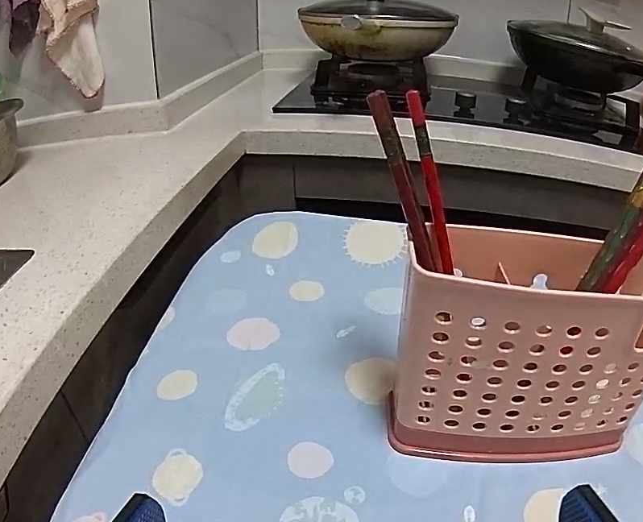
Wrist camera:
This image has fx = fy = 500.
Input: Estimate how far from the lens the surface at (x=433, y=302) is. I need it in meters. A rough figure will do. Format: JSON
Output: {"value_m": 0.25}
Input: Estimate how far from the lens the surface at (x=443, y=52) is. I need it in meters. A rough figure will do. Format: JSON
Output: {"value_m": 1.17}
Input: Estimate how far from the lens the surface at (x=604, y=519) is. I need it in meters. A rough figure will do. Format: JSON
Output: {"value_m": 0.08}
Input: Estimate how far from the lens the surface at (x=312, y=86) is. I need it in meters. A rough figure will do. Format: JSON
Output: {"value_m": 0.94}
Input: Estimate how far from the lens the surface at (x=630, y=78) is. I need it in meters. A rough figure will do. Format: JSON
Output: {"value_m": 0.78}
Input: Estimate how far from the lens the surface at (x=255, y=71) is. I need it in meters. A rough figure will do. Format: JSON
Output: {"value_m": 1.19}
